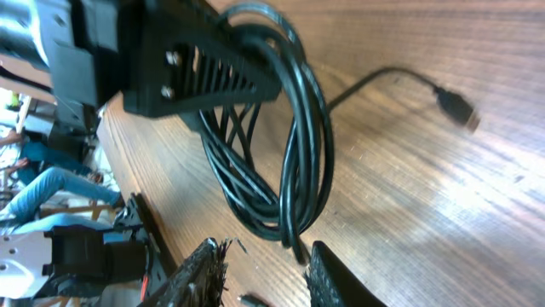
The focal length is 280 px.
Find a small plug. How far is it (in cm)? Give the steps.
Pixel: (458, 109)
Edge pixels: (436, 87), (476, 127)
Span in pixels = sqrt((476 - 436)**2 + (127 - 87)**2) = 57 px
Actual span ~ 4.6 cm
Distance = focal length * actual span / span in pixels = 280 * 4.6 / 57 = 22.6 cm
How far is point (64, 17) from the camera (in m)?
0.102
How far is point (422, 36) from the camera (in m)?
0.253
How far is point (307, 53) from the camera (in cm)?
34.0
